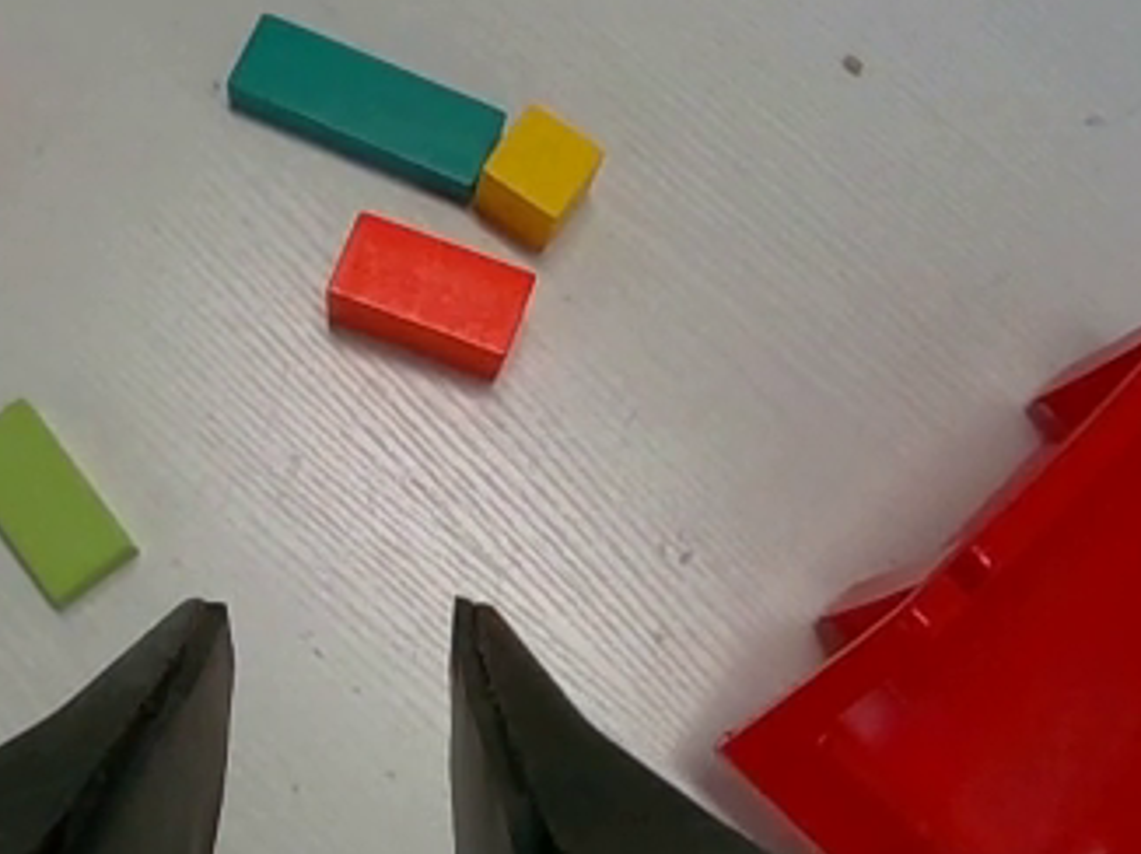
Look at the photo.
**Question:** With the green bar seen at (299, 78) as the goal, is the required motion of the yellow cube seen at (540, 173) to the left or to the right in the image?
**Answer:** Left

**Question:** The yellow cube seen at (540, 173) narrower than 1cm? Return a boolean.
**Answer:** False

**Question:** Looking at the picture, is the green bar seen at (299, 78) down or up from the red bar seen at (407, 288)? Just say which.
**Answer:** Up

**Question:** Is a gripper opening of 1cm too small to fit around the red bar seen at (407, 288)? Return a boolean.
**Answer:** True

